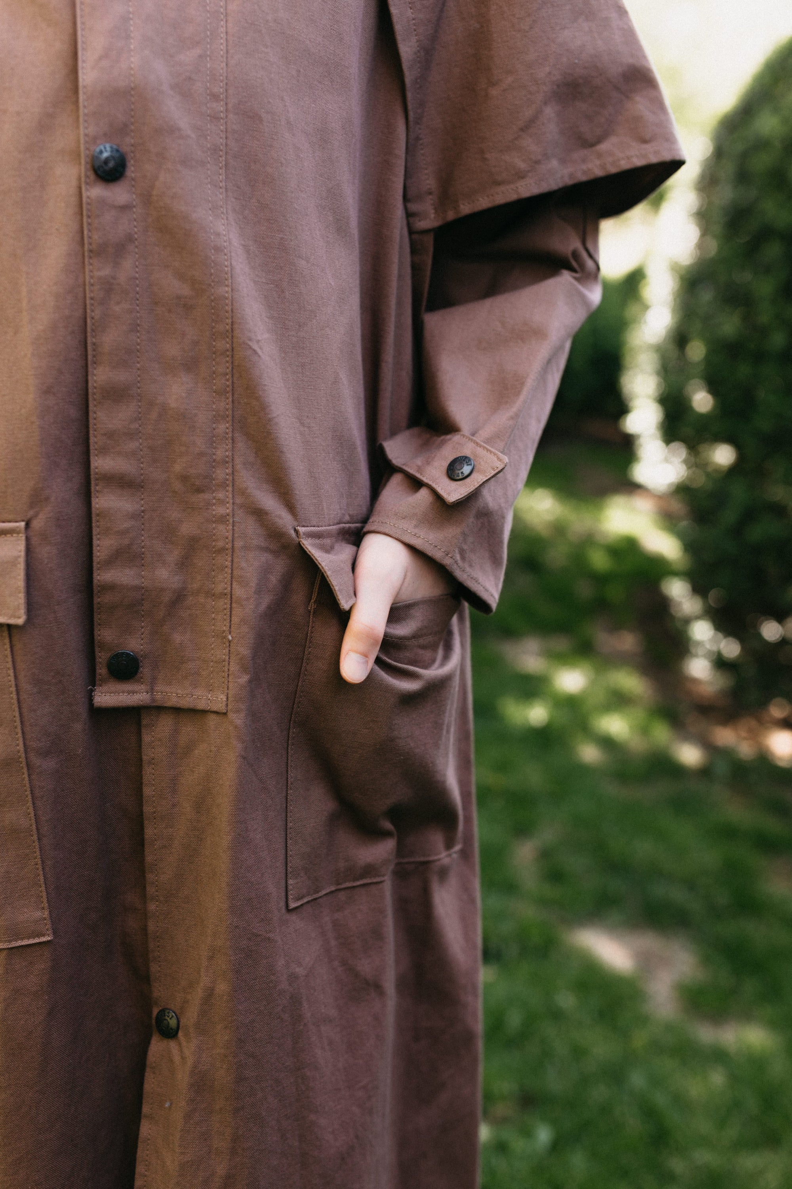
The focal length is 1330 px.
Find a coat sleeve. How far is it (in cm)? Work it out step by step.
Location: (487, 379)
Endpoints: (437, 558), (544, 197)
Apparent size = √((544 - 437)² + (558 - 197)²) = 377 px
True size ≈ 21.1 cm
Depth = focal length × true size / apparent size = 1330 × 21.1 / 377 = 74.4 cm
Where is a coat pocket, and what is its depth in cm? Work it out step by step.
Location: (373, 747)
Endpoints: (348, 526), (348, 886)
Apparent size = 886 - 526 = 360 px
True size ≈ 19.0 cm
Depth = focal length × true size / apparent size = 1330 × 19.0 / 360 = 70.2 cm
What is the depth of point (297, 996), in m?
0.70
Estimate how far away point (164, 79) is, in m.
0.63
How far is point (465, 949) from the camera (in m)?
0.81
